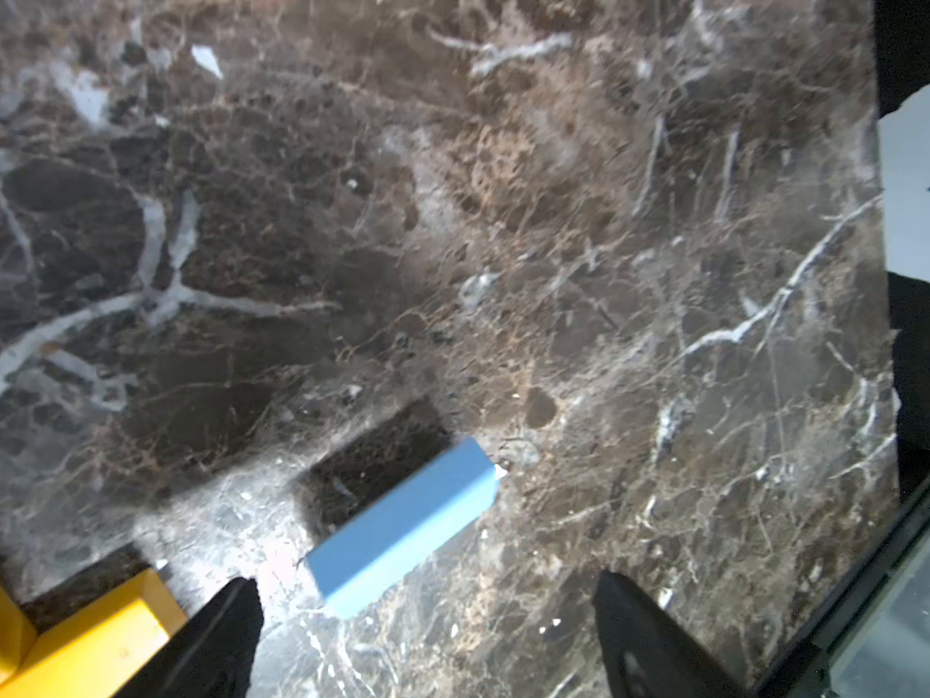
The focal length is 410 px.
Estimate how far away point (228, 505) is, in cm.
12.2
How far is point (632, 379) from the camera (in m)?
0.187
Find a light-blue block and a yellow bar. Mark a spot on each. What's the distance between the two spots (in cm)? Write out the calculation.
Light-blue block: pixel (404, 525), depth ≈ 11.7 cm
Yellow bar: pixel (98, 632), depth ≈ 9.9 cm
Gap in the image plane ≈ 7.5 cm
Depth gap = 11.7 − 9.9 = 1.8 cm
Distance = √(gap in the image plane² + depth gap²) = √(7.5² + 1.8²) = 7.7 cm
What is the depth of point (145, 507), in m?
0.114
